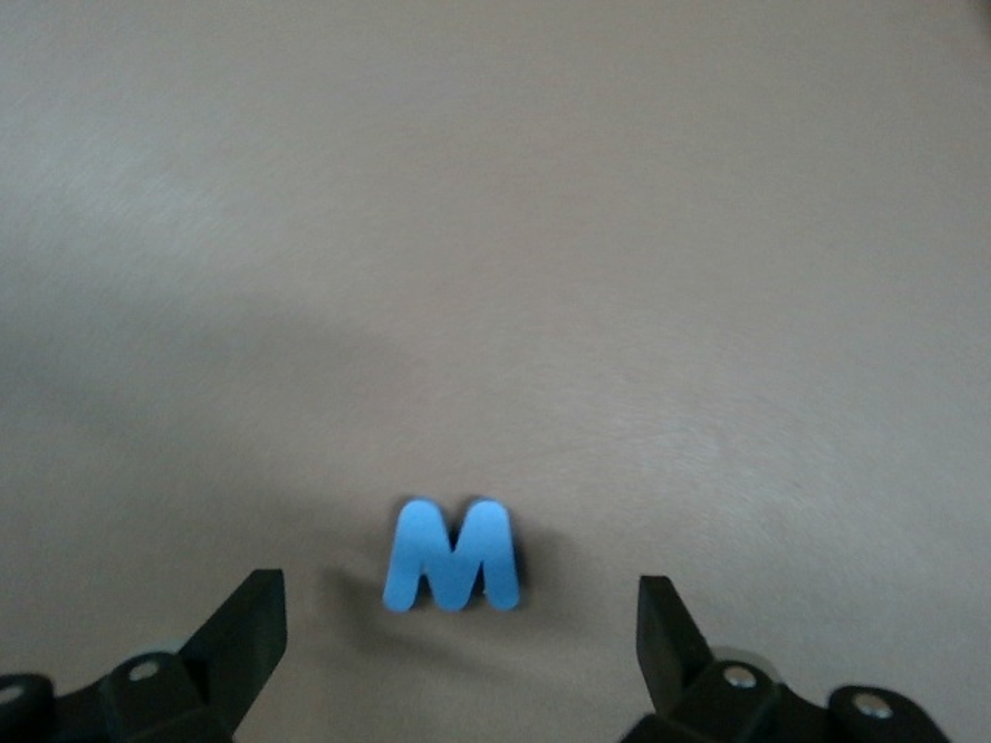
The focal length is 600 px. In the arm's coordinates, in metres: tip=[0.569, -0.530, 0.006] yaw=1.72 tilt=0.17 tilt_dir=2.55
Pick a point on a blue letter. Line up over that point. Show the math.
Blue letter: pixel (421, 550)
Going straight down, the gripper lands at: (461, 598)
Gap right in the image ≈ -0.011 m
Gap up in the image ≈ 0.014 m
Image right, in the arm's axes = (cos(yaw), sin(yaw)) = (cos(1.72), sin(1.72)) = (-0.149, 0.989)
Image up, in the arm's axes = (-sin(yaw), cos(yaw)) = (-0.989, -0.149)
Move = gap right · image right + gap up · image up = -0.011 · (-0.149, 0.989) + 0.014 · (-0.989, -0.149) = (-0.012, -0.013) m
Goal = tip + move = (0.569, -0.530) + (-0.012, -0.013) = (0.557, -0.543) m
Distance to move = √((-0.012)² + (-0.013)²) = 0.018 m
Lined up before moving (within 0.02 m)? 0.018 < 0.02, so yes
